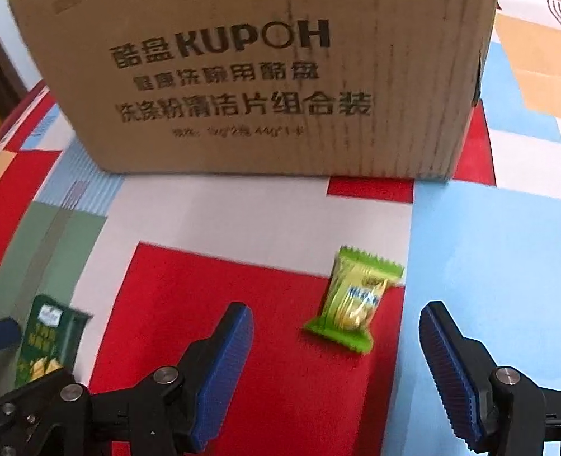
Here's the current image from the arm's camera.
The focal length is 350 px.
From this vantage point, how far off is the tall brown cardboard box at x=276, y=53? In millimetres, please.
124 mm
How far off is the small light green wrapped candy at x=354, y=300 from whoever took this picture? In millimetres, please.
140 mm
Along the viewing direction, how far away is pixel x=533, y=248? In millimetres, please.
143 mm
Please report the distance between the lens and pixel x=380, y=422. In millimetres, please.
122 mm
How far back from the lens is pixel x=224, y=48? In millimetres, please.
126 mm
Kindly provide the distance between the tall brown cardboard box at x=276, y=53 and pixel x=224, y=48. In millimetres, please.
22 mm
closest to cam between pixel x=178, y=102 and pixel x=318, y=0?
pixel x=318, y=0
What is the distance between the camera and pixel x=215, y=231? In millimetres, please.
189 mm
